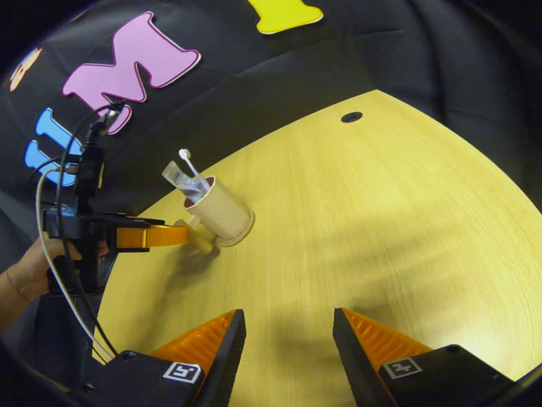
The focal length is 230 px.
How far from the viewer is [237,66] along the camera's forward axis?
17.81 inches

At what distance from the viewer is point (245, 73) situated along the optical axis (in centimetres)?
47.1

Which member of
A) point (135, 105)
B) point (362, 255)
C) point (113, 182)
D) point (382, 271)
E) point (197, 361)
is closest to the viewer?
point (197, 361)

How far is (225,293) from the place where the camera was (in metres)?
0.305

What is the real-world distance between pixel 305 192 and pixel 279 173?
4.28 inches

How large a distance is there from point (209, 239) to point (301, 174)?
0.233 meters

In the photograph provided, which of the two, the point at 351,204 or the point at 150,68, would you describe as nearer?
the point at 351,204

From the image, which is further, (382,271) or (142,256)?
(142,256)

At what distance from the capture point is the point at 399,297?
0.171 m

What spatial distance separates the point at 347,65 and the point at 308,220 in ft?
1.639

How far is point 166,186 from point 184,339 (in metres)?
0.745

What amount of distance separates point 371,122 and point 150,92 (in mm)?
552

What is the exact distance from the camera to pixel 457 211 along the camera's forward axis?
0.620 feet

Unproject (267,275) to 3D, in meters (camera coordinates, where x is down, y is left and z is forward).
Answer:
(0.112, 0.006, 0.288)

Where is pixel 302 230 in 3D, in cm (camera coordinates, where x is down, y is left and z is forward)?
(4.3, -4.6, 31.2)

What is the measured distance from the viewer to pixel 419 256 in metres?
0.187

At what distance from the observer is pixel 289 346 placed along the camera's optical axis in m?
0.194

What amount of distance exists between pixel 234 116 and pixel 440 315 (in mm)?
642

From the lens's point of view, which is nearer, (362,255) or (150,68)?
(362,255)

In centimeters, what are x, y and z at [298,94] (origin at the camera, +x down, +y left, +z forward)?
(-33.9, -7.3, 53.7)

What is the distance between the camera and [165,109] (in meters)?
0.507

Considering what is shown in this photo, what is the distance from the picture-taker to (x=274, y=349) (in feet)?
0.655

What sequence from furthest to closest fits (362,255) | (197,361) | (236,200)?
1. (236,200)
2. (362,255)
3. (197,361)
